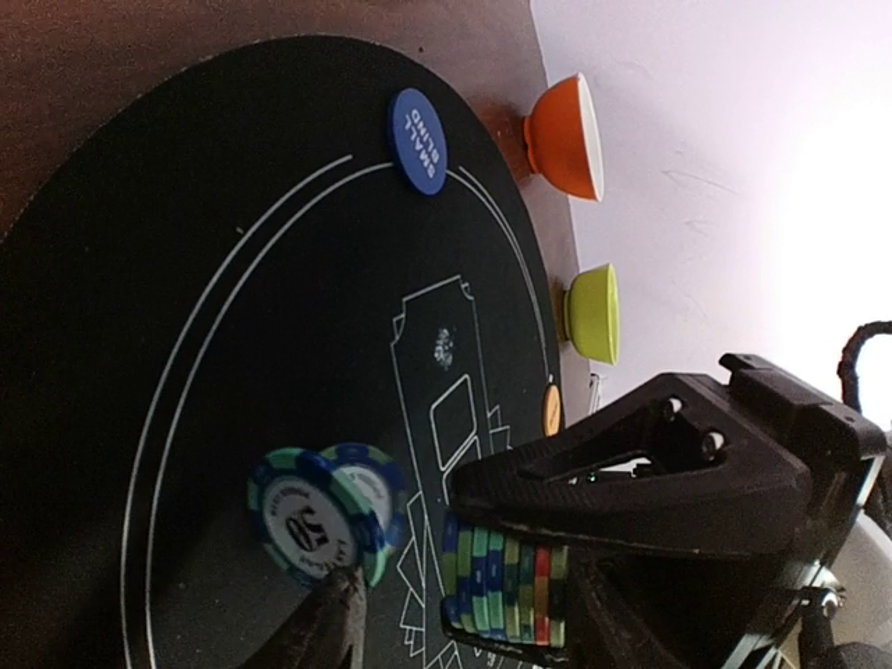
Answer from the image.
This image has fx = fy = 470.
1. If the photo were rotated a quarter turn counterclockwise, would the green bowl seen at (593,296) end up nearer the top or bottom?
top
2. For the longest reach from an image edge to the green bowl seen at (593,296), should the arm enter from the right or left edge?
left
